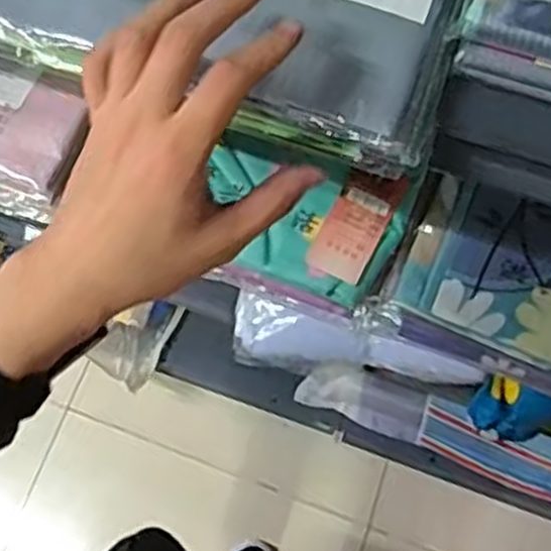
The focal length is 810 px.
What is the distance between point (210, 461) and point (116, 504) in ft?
0.602

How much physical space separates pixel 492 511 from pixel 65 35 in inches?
47.77

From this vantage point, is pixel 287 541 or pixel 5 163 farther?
pixel 287 541

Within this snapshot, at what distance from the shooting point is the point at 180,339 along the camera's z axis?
1.466m

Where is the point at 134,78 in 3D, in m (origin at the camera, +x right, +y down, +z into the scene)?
(-0.067, -0.093, 0.374)

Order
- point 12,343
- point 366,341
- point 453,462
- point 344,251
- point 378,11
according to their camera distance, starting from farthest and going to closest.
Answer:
1. point 453,462
2. point 366,341
3. point 344,251
4. point 378,11
5. point 12,343

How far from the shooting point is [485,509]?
56.79 inches

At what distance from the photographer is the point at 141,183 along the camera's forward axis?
37.1cm

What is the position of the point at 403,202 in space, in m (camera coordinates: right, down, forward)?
(0.115, -0.066, 0.727)

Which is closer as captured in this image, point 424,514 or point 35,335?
point 35,335

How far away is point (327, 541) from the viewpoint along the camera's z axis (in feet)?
4.864

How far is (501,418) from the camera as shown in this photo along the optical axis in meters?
1.011

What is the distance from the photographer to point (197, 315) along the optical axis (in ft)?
4.815

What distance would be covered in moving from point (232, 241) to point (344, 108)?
0.096 metres

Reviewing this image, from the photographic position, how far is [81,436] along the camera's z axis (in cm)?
152.6

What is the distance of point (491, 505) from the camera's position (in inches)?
56.73

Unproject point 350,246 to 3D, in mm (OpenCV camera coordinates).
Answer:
(65, -26, 708)

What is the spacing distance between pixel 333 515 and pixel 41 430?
0.540 meters

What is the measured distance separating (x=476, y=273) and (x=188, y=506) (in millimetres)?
962

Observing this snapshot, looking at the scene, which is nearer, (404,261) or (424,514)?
(404,261)

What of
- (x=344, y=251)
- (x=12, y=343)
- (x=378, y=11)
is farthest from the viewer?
(x=344, y=251)

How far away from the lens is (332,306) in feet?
2.381

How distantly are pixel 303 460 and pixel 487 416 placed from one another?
0.546 m
